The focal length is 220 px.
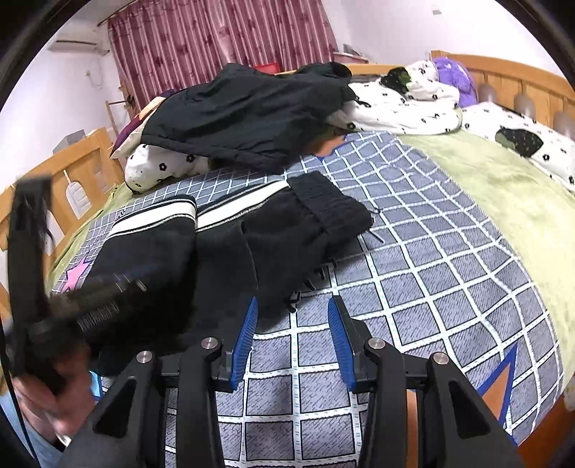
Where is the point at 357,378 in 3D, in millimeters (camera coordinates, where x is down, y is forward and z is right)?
(45, 64, 22)

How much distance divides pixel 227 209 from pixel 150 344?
0.223m

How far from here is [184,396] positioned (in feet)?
0.162

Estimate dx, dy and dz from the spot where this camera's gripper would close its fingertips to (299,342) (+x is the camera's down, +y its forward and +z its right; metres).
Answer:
(0.047, 0.050, 0.005)

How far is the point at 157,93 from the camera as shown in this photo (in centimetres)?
165.5

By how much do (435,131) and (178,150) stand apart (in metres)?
0.787

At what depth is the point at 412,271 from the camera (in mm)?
205

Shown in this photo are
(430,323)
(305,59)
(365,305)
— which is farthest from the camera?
(305,59)

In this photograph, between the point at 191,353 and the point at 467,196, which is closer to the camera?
the point at 191,353

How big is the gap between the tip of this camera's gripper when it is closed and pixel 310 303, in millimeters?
85

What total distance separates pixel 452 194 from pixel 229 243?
339 mm

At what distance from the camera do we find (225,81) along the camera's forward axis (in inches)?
18.09

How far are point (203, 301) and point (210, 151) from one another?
0.388 meters

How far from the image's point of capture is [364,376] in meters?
0.065

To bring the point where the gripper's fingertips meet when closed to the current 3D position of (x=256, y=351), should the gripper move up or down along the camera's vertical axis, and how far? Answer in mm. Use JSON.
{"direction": "down", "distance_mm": 58}

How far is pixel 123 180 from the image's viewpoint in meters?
0.982

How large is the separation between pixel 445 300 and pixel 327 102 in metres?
0.511

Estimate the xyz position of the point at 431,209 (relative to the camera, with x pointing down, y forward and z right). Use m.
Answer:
(-0.051, 0.269, 0.199)

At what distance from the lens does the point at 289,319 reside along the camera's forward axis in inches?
7.89

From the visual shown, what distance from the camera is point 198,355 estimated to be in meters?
0.068

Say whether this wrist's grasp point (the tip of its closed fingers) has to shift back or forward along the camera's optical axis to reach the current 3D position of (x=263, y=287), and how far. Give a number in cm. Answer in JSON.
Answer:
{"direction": "forward", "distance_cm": 8.1}

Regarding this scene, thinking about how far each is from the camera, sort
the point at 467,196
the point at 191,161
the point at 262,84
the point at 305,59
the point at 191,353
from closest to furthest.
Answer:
the point at 191,353 < the point at 467,196 < the point at 262,84 < the point at 191,161 < the point at 305,59

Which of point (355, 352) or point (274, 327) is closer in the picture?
point (355, 352)

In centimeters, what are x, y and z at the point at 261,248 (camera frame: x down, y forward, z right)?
(0.3, 24.6, -3.4)

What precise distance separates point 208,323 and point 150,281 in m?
0.071

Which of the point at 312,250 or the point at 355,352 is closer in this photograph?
the point at 355,352

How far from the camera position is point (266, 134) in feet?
1.453
